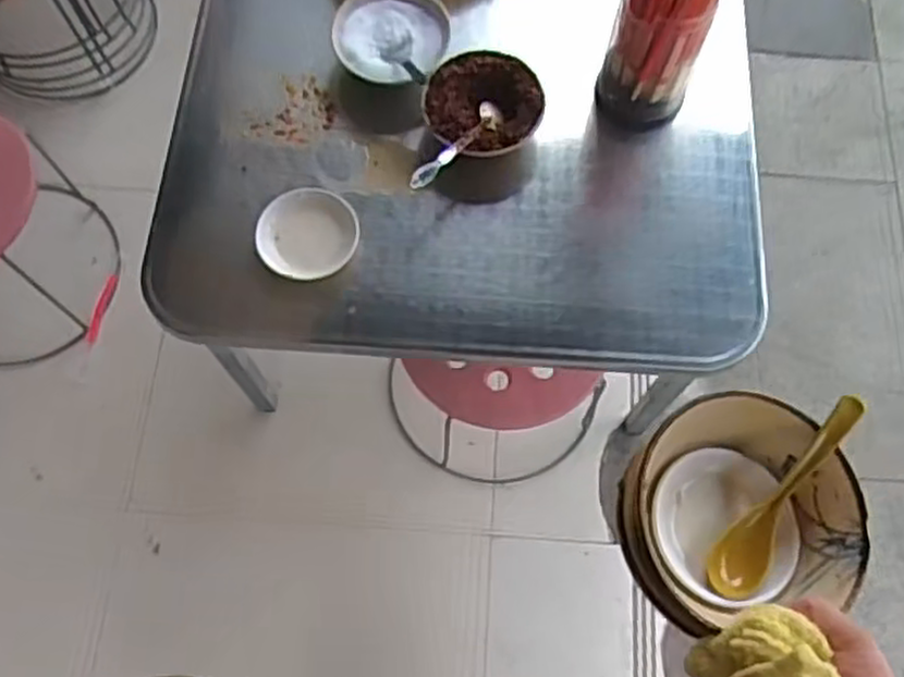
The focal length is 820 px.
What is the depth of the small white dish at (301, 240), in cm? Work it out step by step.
Opposite edges: (254, 234), (360, 234)
Actual size parallel to the image plane ≈ 11.7 cm
Size in pixels = 360 − 254 = 106 px
Distance = focal length × actual size / size in pixels = 820 × 11.7 / 106 = 90.5 cm
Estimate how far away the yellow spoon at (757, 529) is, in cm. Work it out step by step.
Opposite edges: (843, 395), (721, 596)
Actual size parallel to the image plane ≈ 17.0 cm
Size in pixels = √((843 − 721)² + (596 − 395)²) = 235 px
Distance = focal length × actual size / size in pixels = 820 × 17.0 / 235 = 59.3 cm
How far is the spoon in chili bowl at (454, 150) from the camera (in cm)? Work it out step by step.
Opposite edges: (496, 107), (415, 190)
Actual size parallel to the image plane ≈ 12.8 cm
Size in pixels = √((496 − 415)² + (190 − 107)²) = 116 px
Distance = focal length × actual size / size in pixels = 820 × 12.8 / 116 = 90.5 cm
